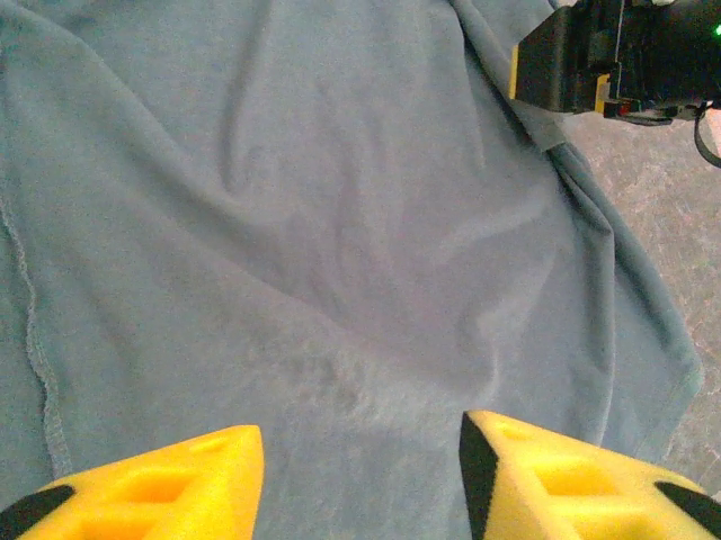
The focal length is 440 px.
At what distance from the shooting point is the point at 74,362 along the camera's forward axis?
0.184 m

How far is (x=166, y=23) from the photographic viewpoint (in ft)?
0.793

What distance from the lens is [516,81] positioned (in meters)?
0.300

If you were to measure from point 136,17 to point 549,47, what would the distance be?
23.9cm

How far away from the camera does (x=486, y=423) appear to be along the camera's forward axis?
0.084 metres

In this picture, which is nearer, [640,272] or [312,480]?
[312,480]

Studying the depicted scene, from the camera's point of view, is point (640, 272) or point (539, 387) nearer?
point (539, 387)

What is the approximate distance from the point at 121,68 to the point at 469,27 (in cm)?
28.2

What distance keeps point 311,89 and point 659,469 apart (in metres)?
0.267

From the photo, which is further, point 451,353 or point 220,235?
point 451,353

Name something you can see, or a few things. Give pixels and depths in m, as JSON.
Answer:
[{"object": "stitched hem", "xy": [34, 338], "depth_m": 0.179}]

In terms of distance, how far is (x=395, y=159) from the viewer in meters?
0.298

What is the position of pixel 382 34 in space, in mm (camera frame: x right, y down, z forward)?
(20, -173, 321)

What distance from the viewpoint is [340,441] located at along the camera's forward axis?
0.231m

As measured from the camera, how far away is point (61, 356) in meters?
0.182

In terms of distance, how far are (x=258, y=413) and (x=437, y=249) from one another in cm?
15.4

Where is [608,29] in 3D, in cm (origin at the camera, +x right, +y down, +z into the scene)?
(14.1, -13.4, 24.4)

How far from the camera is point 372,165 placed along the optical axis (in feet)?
0.938
